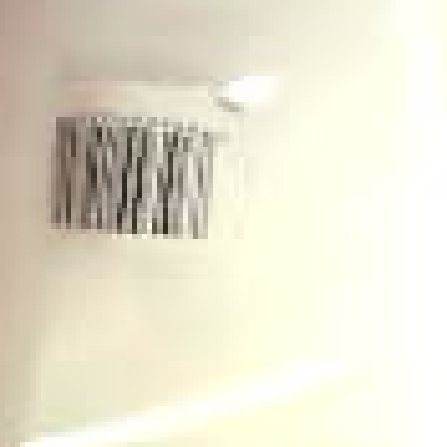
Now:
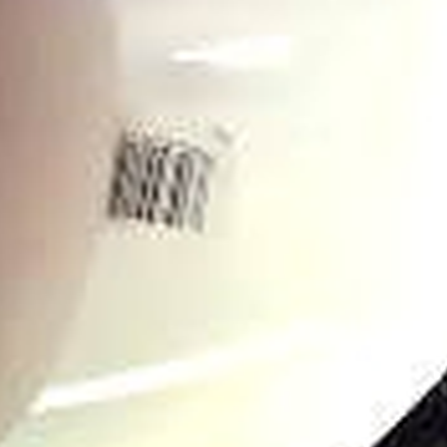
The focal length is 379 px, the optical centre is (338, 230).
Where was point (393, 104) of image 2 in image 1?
[438, 263]
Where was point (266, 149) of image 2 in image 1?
[253, 368]
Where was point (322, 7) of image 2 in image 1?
[327, 126]
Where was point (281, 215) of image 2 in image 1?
out of view
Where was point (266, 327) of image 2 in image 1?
out of view
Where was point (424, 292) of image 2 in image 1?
out of view
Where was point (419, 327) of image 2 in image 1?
out of view
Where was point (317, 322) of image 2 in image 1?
out of view
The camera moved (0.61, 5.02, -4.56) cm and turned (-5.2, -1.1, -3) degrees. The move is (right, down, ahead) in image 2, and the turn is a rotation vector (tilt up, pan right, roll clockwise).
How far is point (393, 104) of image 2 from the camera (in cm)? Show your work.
In image 1: (438, 263)
Lens distortion: too large to triangulate
Depth by eye ≈ 14.2 cm
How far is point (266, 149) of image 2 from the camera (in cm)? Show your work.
In image 1: (253, 368)
Lens distortion: too large to triangulate
Depth by eye ≈ 12.9 cm
